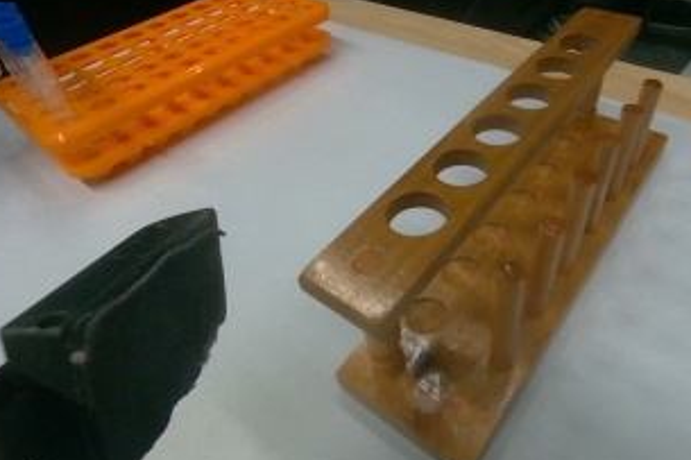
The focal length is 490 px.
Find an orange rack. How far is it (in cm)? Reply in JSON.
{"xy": [157, 78], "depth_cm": 35.9}
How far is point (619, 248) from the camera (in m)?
0.267
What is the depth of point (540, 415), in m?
0.205
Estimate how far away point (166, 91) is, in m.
0.345
